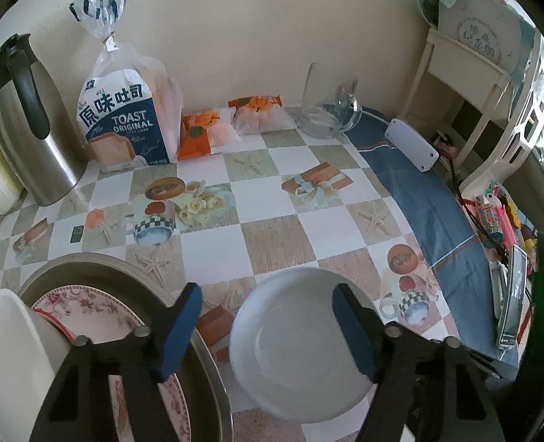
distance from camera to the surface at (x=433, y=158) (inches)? 12.8
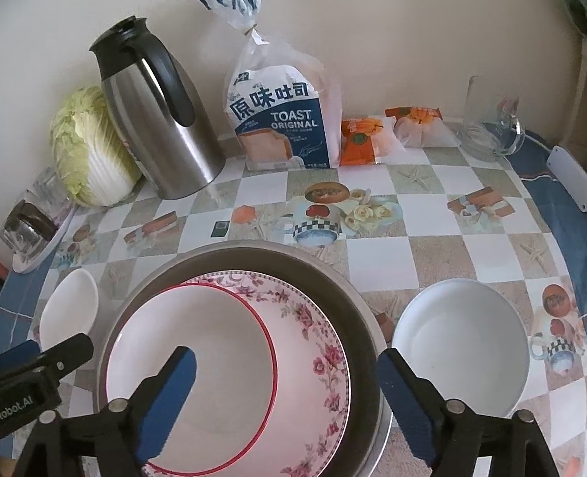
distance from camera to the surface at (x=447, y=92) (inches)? 14.9
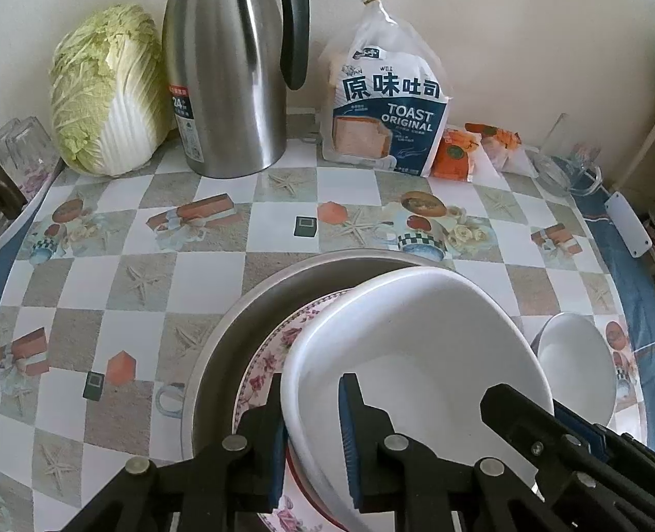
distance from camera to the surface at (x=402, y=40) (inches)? 9.8
